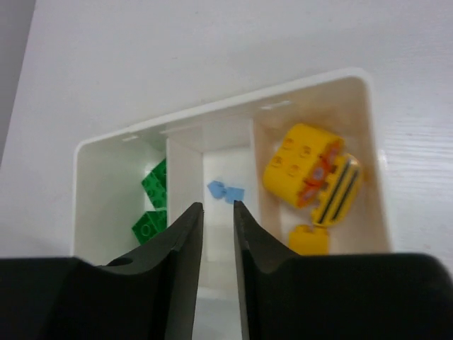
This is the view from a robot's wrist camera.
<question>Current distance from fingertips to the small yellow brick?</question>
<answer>It measures 108 millimetres.</answer>
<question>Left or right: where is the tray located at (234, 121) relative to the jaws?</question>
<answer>Right!</answer>
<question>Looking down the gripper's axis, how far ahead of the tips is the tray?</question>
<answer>About 103 millimetres along the axis.</answer>
